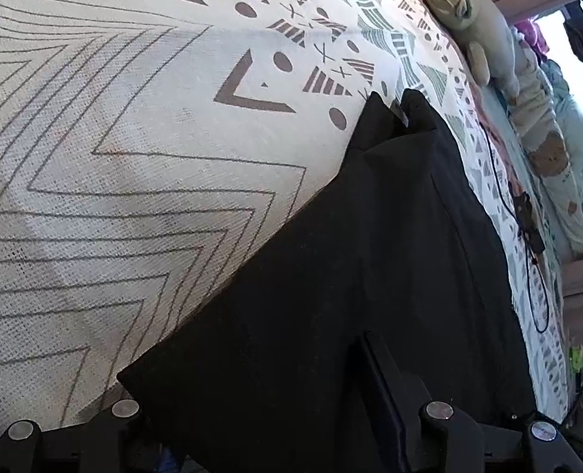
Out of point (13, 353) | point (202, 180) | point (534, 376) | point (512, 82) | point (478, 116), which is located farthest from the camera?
point (512, 82)

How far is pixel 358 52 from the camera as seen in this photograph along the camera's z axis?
285 millimetres

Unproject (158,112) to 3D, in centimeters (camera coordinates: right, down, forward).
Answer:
(-4.5, -4.3, 11.5)

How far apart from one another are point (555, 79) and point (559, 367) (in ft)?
5.121

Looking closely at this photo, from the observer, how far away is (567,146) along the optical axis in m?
1.340

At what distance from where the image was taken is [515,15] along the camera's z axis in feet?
3.461

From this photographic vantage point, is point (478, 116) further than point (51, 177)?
Yes

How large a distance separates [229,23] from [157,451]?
18.7cm

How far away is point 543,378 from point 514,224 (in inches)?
13.85

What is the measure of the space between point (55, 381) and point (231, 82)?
0.133m

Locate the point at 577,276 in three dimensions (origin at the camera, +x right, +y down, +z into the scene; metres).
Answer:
(1.352, 0.178, 1.348)

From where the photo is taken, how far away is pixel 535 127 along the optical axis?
1.281 m

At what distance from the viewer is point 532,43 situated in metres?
1.443

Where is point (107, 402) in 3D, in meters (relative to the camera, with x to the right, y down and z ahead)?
(-0.049, 0.044, 0.083)

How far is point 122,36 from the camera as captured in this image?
0.361ft

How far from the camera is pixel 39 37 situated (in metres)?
0.084

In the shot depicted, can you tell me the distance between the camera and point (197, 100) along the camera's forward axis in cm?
13.1

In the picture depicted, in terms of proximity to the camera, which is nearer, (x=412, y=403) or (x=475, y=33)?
(x=412, y=403)

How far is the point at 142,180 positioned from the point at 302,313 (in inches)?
2.62

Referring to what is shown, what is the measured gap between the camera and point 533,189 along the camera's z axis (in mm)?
1173

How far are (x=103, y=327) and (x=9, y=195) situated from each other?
4.3 cm

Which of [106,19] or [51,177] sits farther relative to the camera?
[106,19]

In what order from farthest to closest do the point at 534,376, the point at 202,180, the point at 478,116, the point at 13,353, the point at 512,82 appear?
the point at 512,82 > the point at 478,116 > the point at 534,376 > the point at 202,180 > the point at 13,353
